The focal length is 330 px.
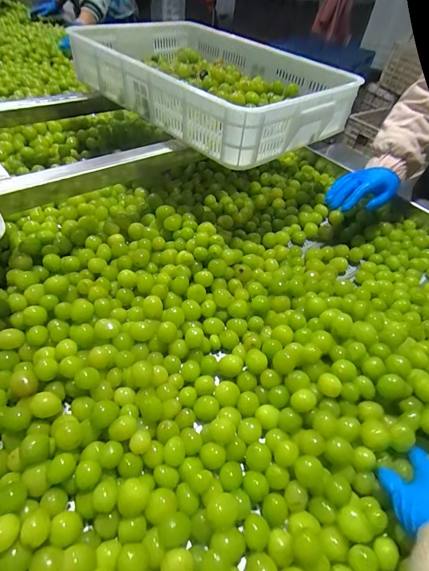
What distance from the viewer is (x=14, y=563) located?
0.310 meters

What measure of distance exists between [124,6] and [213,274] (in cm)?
188.2

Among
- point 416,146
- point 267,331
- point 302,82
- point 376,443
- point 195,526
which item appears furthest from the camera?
point 302,82

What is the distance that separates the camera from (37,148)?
3.006ft

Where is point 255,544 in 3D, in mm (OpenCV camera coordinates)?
(42, 268, 342)

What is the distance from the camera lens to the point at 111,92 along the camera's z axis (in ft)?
2.605

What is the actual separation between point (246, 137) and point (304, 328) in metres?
0.331

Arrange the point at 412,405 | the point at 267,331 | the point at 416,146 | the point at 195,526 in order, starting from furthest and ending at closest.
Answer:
the point at 416,146 > the point at 267,331 > the point at 412,405 > the point at 195,526

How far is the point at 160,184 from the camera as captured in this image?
0.755 meters

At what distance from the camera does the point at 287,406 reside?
17.28 inches

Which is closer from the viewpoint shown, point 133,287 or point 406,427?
point 406,427

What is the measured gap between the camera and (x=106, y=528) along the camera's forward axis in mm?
339

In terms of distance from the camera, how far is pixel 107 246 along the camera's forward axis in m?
0.616

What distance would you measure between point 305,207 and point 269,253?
0.237 metres

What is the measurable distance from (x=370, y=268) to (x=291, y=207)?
0.847 ft

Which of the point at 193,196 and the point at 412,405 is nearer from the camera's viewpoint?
the point at 412,405

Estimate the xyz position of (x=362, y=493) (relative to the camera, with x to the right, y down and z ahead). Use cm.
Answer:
(17.7, 24.9, 39.5)

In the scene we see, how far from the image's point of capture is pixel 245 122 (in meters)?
0.534

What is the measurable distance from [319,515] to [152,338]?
309 millimetres

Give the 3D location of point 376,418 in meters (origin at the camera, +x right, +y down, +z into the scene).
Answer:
(0.212, 0.174, 0.433)

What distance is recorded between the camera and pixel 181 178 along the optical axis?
30.47 inches

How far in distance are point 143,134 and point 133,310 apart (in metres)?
0.748

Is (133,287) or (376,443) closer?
(376,443)
